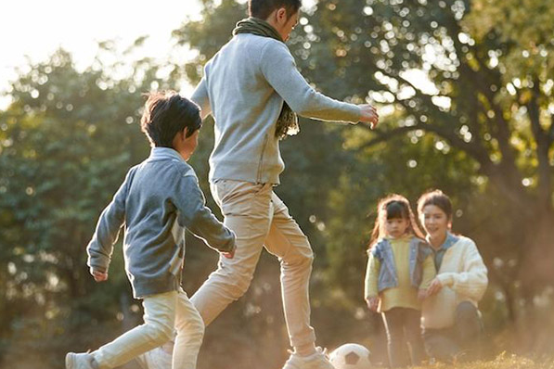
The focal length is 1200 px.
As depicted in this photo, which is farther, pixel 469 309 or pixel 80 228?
pixel 80 228

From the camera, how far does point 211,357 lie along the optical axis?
107ft

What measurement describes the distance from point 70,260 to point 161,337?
97.5 ft

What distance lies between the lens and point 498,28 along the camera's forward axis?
22269 mm

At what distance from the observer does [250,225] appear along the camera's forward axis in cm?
686

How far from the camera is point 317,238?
33.0 metres

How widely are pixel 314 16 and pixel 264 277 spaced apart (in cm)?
870

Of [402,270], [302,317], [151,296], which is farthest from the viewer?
[402,270]

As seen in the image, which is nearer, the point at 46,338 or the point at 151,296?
the point at 151,296

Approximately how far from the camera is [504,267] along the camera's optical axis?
34708 millimetres

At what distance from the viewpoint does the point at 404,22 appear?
26.7 metres

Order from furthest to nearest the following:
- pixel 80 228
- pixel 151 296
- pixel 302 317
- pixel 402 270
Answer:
pixel 80 228
pixel 402 270
pixel 302 317
pixel 151 296

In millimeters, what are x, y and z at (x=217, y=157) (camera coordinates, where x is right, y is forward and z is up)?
(-343, 6945, 158)

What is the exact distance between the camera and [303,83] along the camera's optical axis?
667cm

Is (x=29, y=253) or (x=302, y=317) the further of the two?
(x=29, y=253)

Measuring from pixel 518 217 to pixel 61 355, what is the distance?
42.8 ft

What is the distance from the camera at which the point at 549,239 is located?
1173 inches

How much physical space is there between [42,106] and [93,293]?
605cm

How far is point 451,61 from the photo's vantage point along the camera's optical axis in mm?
29284

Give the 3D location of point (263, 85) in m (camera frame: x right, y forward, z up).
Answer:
(-0.08, 6.85, 0.56)

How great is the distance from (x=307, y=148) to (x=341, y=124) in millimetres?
1237

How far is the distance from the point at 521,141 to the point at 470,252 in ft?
78.6

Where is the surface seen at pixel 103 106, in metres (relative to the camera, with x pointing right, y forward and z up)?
(-5.07, 35.21, 2.29)
